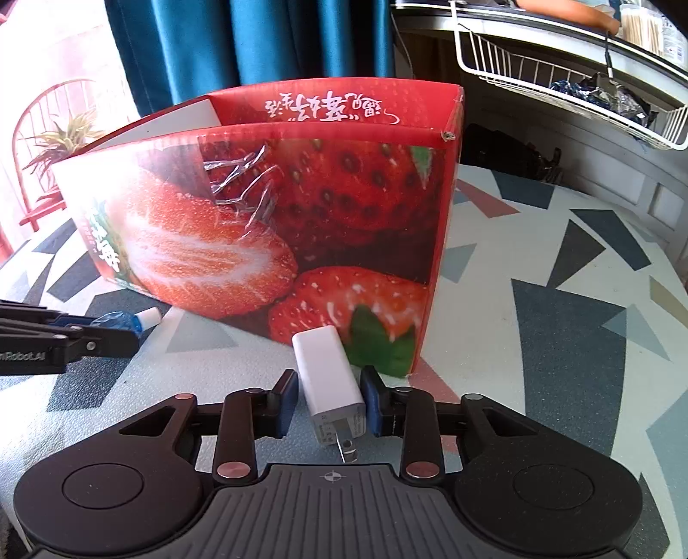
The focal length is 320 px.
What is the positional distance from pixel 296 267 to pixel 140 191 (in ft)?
0.336

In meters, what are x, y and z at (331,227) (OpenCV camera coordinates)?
(0.001, -0.028, 0.121)

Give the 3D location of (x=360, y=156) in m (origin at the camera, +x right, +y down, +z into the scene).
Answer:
(0.010, -0.047, 0.097)

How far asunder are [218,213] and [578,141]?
0.950m

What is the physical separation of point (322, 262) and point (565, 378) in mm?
164

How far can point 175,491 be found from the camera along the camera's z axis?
0.153ft

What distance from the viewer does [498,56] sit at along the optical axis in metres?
0.356

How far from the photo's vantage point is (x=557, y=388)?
0.152m

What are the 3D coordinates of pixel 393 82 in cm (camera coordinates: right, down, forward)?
(6.0, -20.6, 24.8)

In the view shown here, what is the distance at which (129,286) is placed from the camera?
9.51 inches

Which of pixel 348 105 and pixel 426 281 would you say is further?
pixel 348 105

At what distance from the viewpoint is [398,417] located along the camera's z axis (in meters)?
0.092

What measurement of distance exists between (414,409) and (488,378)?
10.8cm

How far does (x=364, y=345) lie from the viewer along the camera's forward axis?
0.162 metres

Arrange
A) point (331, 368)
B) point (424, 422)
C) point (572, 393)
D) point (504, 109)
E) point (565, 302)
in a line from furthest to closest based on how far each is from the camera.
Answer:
1. point (504, 109)
2. point (565, 302)
3. point (572, 393)
4. point (331, 368)
5. point (424, 422)

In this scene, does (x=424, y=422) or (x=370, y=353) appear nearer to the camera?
(x=424, y=422)

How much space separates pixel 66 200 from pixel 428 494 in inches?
12.46

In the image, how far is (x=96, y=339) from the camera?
0.494 feet

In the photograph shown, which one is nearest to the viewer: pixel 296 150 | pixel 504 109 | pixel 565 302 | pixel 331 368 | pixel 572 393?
pixel 296 150

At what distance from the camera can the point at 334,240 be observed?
12.5 cm

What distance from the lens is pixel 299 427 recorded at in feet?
0.508

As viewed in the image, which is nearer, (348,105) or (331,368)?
(331,368)

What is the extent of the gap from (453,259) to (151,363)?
239mm
